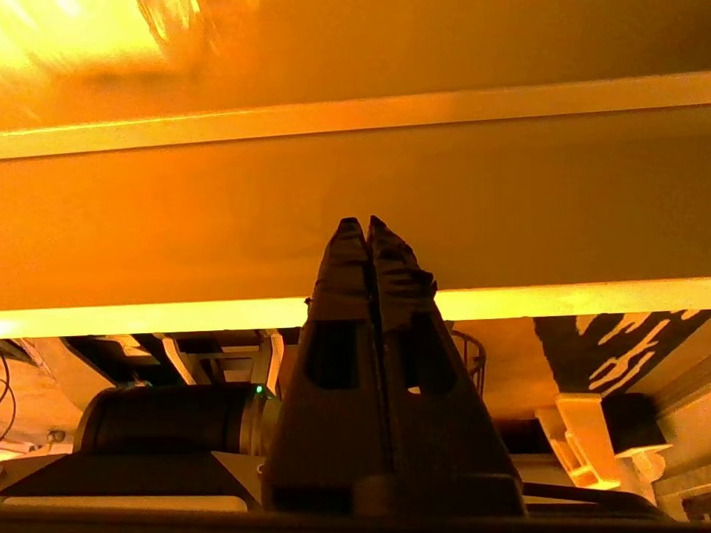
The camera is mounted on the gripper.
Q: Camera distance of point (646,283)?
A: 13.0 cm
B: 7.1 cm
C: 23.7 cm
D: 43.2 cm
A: A: 13.0 cm
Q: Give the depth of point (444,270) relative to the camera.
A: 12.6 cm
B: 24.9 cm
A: A: 12.6 cm
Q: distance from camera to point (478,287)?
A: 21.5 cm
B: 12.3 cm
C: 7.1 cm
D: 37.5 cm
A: B: 12.3 cm
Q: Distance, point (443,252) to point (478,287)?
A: 1.3 cm
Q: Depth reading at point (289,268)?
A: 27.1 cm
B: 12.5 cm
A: B: 12.5 cm
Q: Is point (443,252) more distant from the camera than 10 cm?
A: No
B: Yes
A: B: Yes
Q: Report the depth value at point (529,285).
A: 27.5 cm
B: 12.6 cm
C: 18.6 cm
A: B: 12.6 cm
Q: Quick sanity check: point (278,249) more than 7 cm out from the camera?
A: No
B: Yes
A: B: Yes
